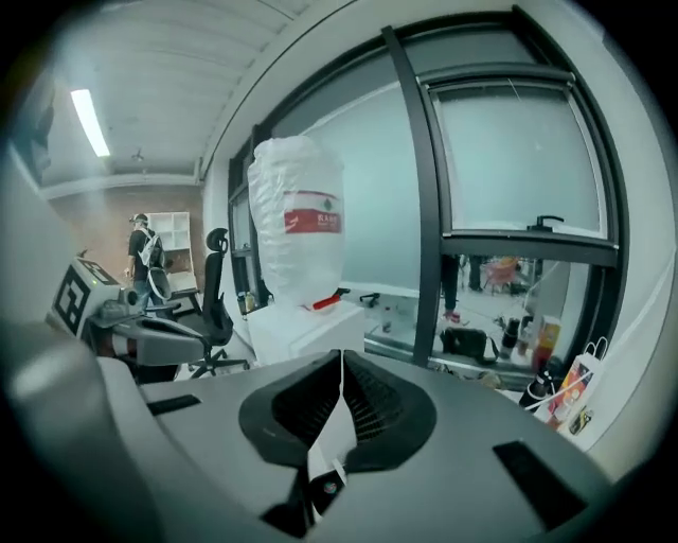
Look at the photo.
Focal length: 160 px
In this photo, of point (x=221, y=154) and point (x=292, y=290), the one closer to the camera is point (x=292, y=290).
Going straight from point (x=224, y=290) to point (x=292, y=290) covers 246.6 cm.
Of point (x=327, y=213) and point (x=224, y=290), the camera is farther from point (x=224, y=290).
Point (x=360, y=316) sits 51.8 cm from the camera.
